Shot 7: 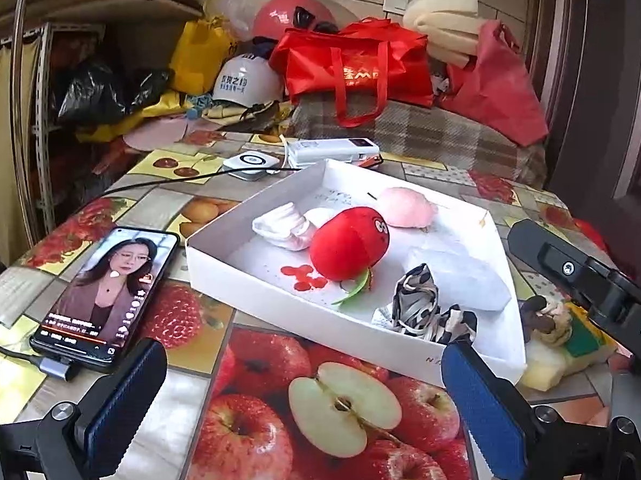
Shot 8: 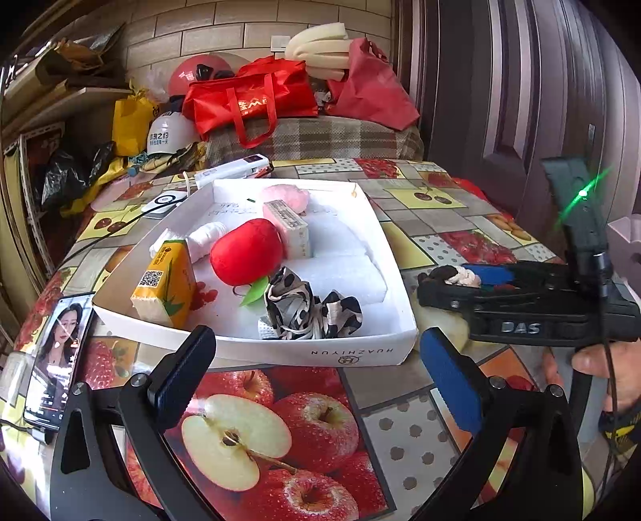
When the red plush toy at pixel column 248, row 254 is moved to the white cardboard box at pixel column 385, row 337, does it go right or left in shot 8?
right

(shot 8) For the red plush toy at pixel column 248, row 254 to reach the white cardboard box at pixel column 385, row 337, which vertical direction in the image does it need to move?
down

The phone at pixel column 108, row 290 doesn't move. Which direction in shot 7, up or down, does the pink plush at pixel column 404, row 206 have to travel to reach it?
down

